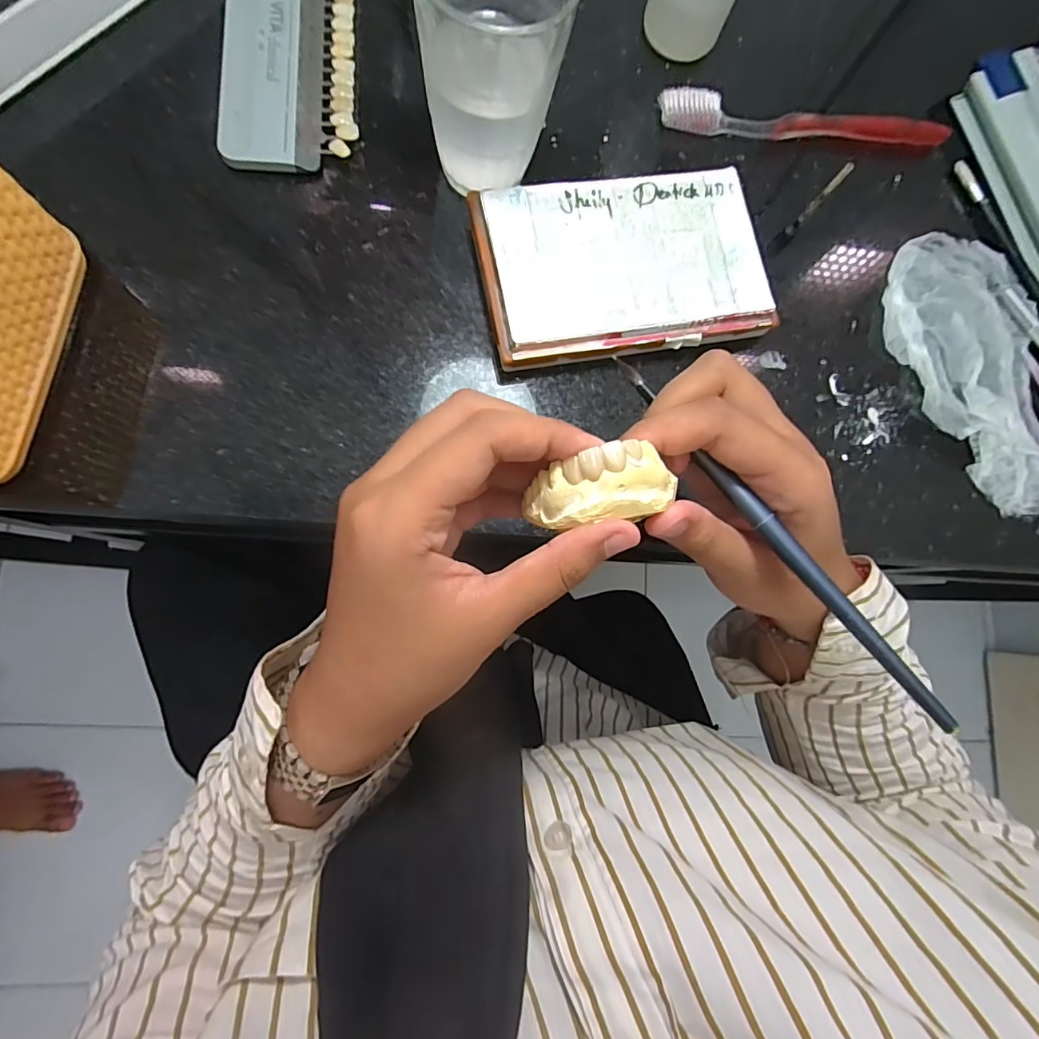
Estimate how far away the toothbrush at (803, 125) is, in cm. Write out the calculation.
Opposite edges: (658, 107), (949, 136)
Real size parallel to the image plane: about 17.9 cm
Apparent size = sqrt((949 - 658)^2 + (136 - 107)^2) = 292 px
Focal length: about 500 px
Distance = focal length * real size / apparent size = 500 * 17.9 / 292 = 30.7 cm
